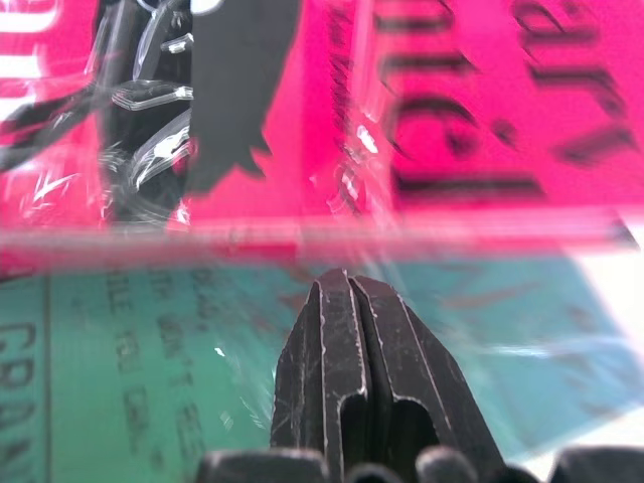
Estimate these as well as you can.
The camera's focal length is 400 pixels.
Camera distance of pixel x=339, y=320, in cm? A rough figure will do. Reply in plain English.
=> Pixel x=339, y=320 lies at roughly 7cm from the camera.
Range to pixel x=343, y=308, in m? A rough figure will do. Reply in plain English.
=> The distance from the camera to pixel x=343, y=308 is 0.07m.
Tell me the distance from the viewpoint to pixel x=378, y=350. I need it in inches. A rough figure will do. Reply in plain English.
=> From where the picture was taken, pixel x=378, y=350 is about 3in away.
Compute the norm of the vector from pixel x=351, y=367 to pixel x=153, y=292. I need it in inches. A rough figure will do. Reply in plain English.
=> From pixel x=351, y=367 to pixel x=153, y=292 it is 3in.
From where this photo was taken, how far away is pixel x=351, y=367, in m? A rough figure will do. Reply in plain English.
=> Pixel x=351, y=367 lies at roughly 0.06m from the camera.
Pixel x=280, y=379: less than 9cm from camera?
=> Yes.
